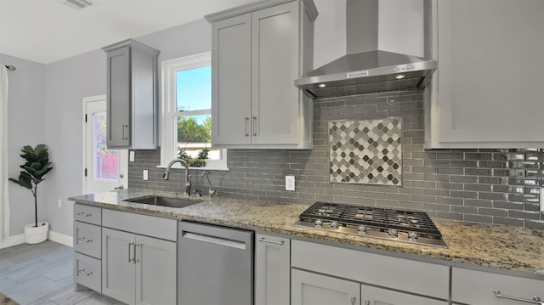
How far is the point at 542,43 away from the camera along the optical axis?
4.31 feet

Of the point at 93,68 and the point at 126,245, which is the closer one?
the point at 126,245

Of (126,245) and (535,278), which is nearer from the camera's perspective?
(535,278)

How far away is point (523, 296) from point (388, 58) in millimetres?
1352

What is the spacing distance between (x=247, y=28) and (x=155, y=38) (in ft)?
5.37

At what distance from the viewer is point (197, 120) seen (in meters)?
2.82

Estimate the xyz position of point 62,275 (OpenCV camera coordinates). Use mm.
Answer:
(-2430, 1429, 2932)

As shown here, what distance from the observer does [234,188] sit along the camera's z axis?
251 cm

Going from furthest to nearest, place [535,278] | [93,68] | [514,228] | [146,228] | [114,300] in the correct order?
1. [93,68]
2. [114,300]
3. [146,228]
4. [514,228]
5. [535,278]

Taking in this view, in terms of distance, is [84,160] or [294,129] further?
[84,160]

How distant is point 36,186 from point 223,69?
4.07 m

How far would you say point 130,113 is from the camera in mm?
2740

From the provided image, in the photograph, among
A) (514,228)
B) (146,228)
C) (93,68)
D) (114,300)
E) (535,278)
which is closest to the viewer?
(535,278)

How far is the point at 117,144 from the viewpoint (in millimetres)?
2814

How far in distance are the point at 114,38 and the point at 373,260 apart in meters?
3.78

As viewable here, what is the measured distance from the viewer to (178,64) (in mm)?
2889

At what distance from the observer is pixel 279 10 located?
6.33ft

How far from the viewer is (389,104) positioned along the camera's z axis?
191 cm

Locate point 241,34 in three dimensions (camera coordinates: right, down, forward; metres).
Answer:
(-0.25, -0.97, 2.07)

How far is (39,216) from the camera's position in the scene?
413 centimetres

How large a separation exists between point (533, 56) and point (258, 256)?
1.88 metres

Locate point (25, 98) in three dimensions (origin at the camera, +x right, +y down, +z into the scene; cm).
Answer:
(-386, -84, 395)

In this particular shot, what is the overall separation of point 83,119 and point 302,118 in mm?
3516
